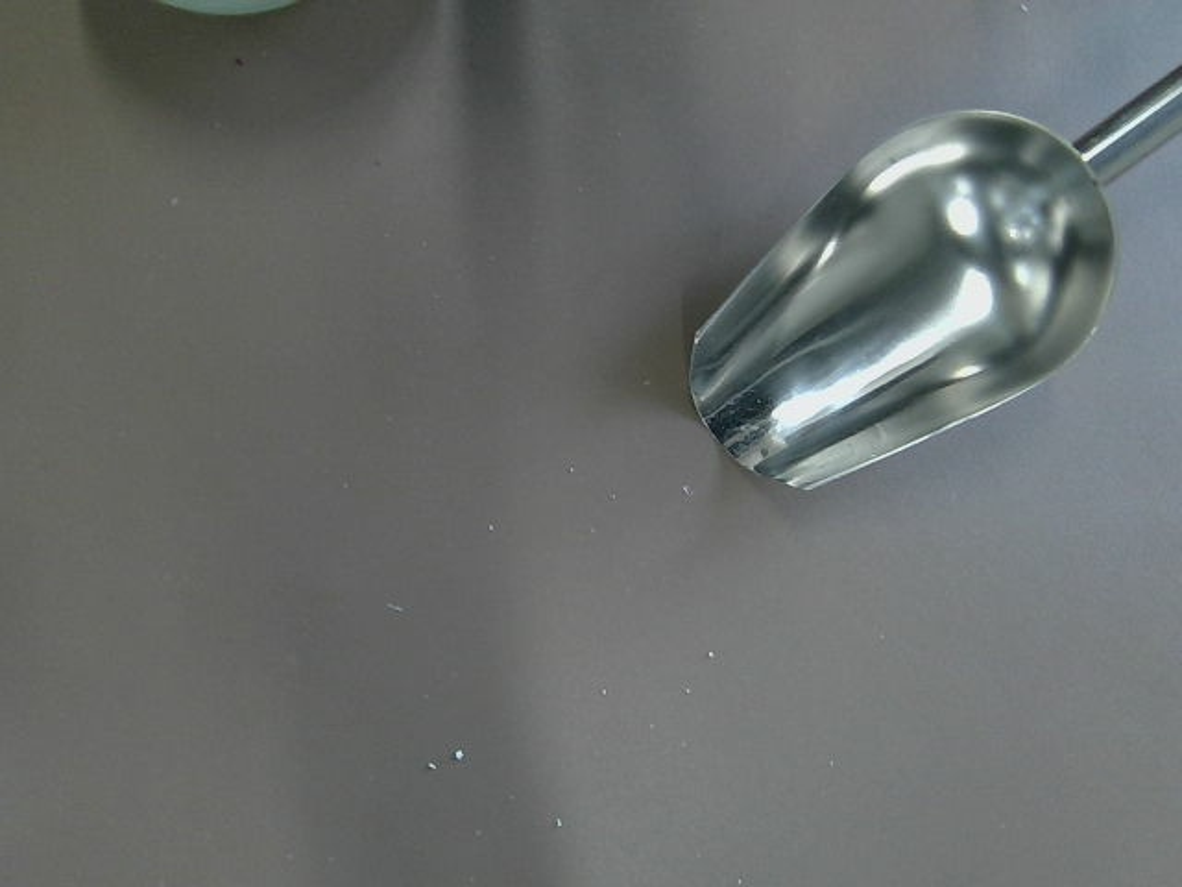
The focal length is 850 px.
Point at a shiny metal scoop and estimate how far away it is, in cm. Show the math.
Position in the image: (905, 298)
Edges: (888, 138), (1016, 394)
Size in pixels = sqrt((1016 - 888)**2 + (394 - 138)**2) = 286 px
Actual size ~ 10.0 cm
Distance = focal length * actual size / size in pixels = 850 * 10.0 / 286 = 29.7 cm
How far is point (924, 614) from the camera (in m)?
0.32
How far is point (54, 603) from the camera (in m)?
0.32
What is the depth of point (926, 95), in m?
0.33
